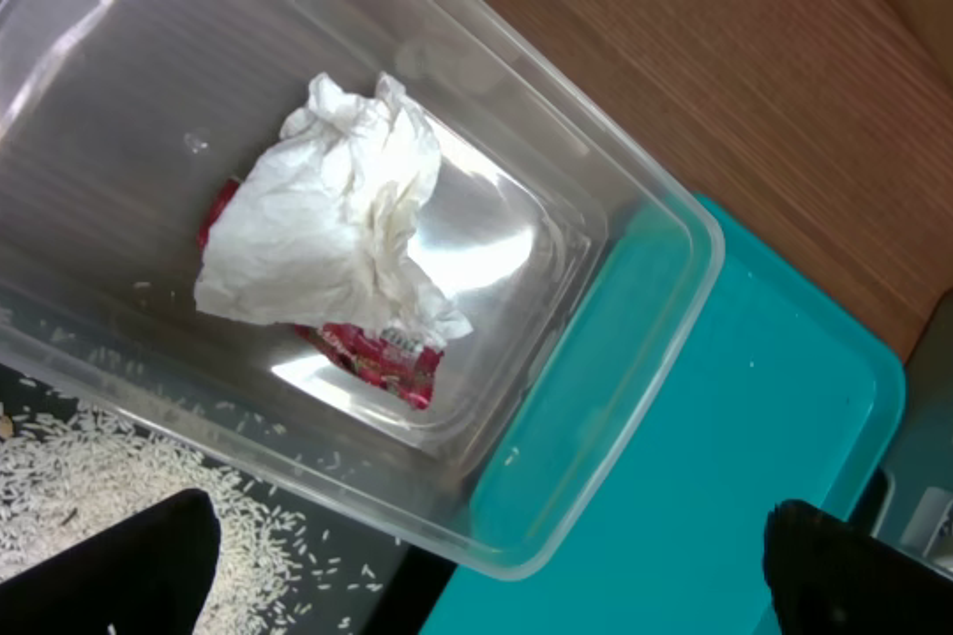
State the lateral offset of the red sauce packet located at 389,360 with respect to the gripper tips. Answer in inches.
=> 2.0 inches left
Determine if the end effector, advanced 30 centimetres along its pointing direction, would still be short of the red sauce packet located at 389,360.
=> Nope
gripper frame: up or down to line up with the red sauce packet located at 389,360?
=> Down
